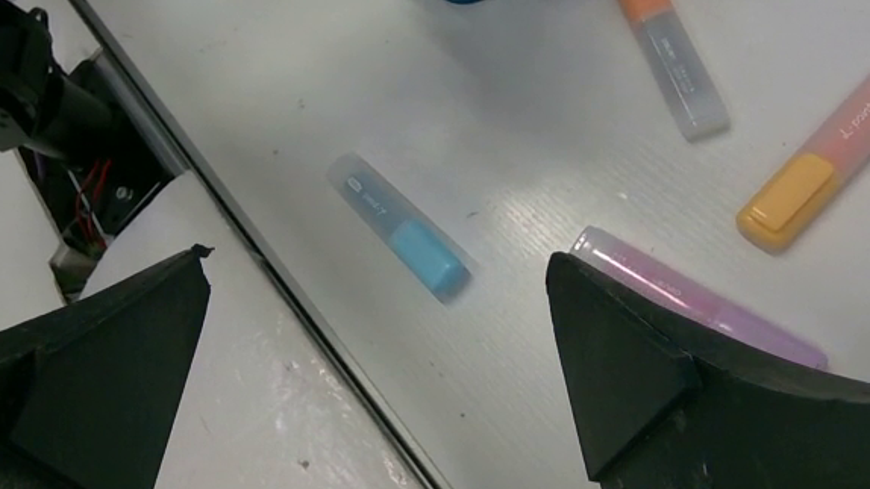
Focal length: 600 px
- the purple highlighter at pixel x=599, y=247 L-R distance from jaws (cm; positive means right): 10.7
- remaining stroke from fingertips to the purple highlighter at pixel x=599, y=247 (cm): 9.1
- distance from fingertips to the orange highlighter at pixel x=801, y=189 (cm): 22.4
